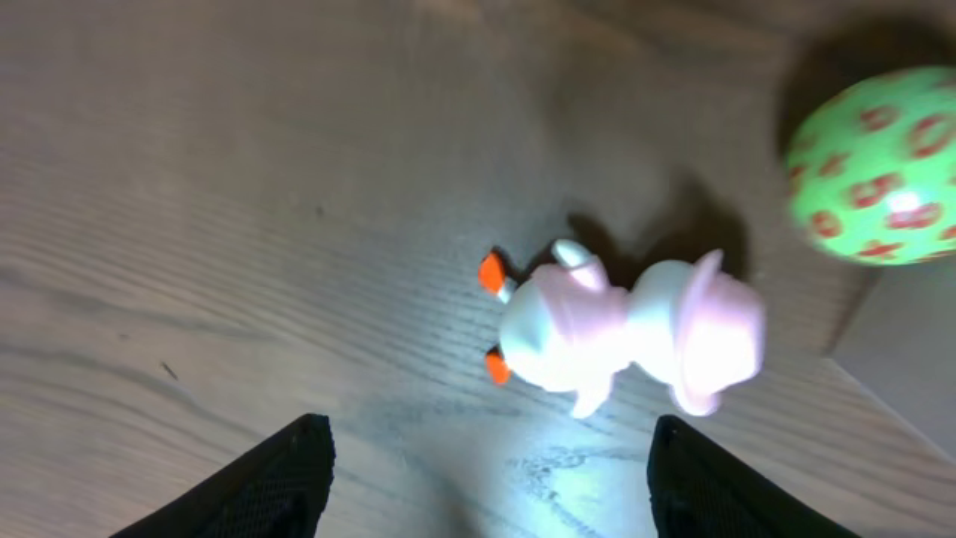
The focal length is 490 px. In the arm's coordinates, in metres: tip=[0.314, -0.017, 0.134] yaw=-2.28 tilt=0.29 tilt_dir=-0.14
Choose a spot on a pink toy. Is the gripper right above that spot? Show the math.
Pink toy: at (583, 328)
Going straight down, the gripper lands at: (522, 294)
Offset right in the image ≈ 0.025 m
Offset up in the image ≈ -0.009 m
Image right, in the arm's axes = (cos(yaw), sin(yaw)) = (cos(-2.28), sin(-2.28)) = (-0.651, -0.759)
Image up, in the arm's axes = (-sin(yaw), cos(yaw)) = (0.759, -0.651)
Move = offset right × image right + offset up × image up = 0.025 × (-0.651, -0.759) + (-0.009) × (0.759, -0.651) = (-0.023, -0.013) m
New position = tip + move = (0.314, -0.017) + (-0.023, -0.013) = (0.291, -0.030) m
Length of the move = √((-0.023)² + (-0.013)²) = 0.026 m
Lined up (within 0.02 m)? 0.026 ≥ 0.02, so no
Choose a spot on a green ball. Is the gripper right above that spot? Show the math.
Green ball: at (871, 154)
Going straight down, the gripper lands at: (522, 294)
Offset right in the image ≈ 0.109 m
Offset up in the image ≈ 0.058 m
Image right, in the arm's axes = (cos(yaw), sin(yaw)) = (cos(-2.28), sin(-2.28)) = (-0.651, -0.759)
Image up, in the arm's axes = (-sin(yaw), cos(yaw)) = (0.759, -0.651)
Move = offset right × image right + offset up × image up = 0.109 × (-0.651, -0.759) + 0.058 × (0.759, -0.651) = (-0.027, -0.120) m
New position = tip + move = (0.314, -0.017) + (-0.027, -0.120) = (0.287, -0.137) m
Length of the move = √((-0.027)² + (-0.120)²) = 0.123 m
Lined up (within 0.02 m)? 0.123 ≥ 0.02, so no
